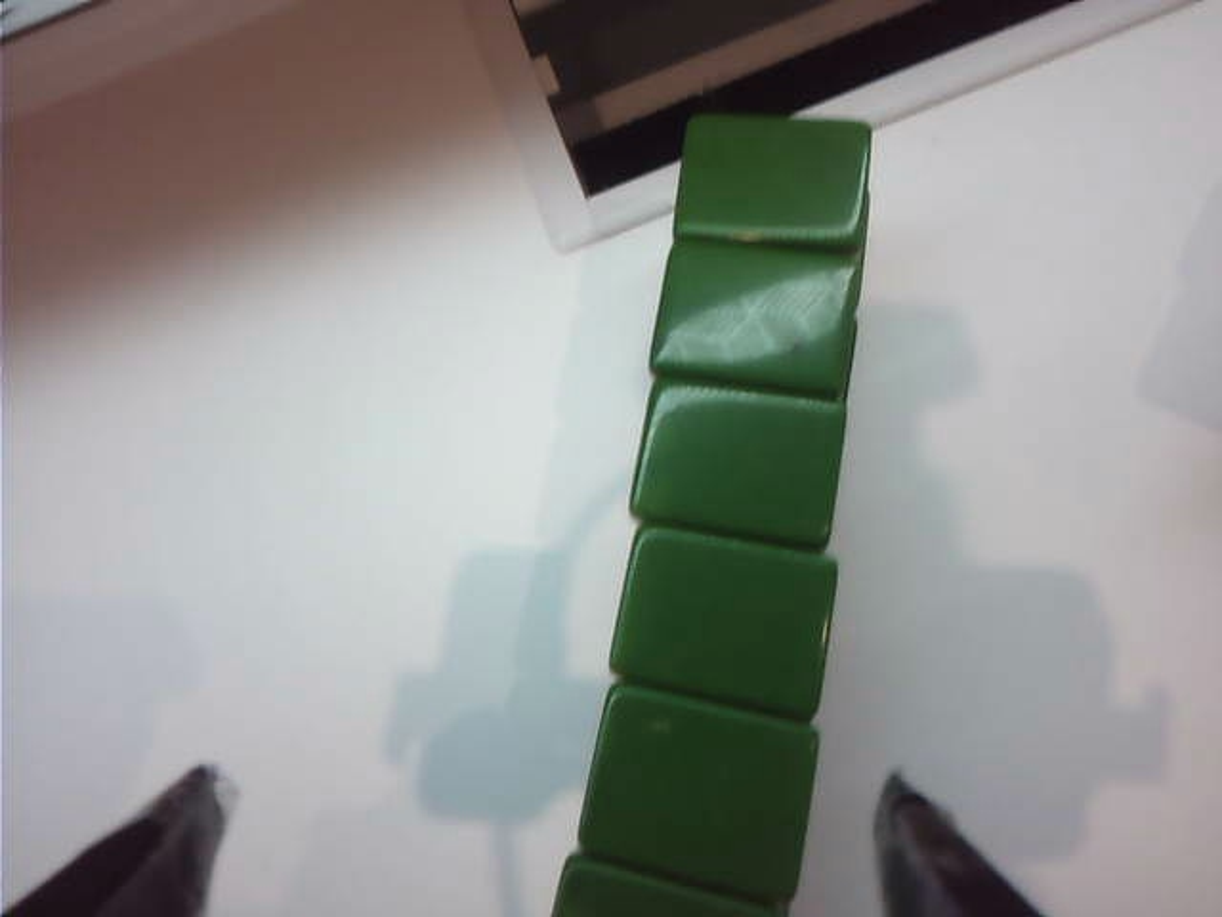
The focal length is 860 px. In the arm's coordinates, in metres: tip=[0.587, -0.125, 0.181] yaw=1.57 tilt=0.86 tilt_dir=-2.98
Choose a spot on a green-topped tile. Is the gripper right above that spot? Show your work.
Green-topped tile: at (722, 616)
Where the gripper would land: (650, 791)
Error right in the picture ≈ 0.015 m
Error up in the picture ≈ 0.034 m
Picture right, in the arm's axes = (cos(yaw), sin(yaw)) = (cos(1.57), sin(1.57)) = (0.001, 1.000)
Picture up, in the arm's axes = (-sin(yaw), cos(yaw)) = (-1.000, 0.001)
Move = error right · picture right + error up · picture up = 0.015 · (0.001, 1.000) + 0.034 · (-1.000, 0.001) = (-0.034, 0.015) m
New position = tip + move = (0.587, -0.125) + (-0.034, 0.015) = (0.553, -0.110) m
Length of the move = √((-0.034)² + 0.015²) = 0.037 m
Lined up (within 0.02 m)? 0.037 ≥ 0.02, so no
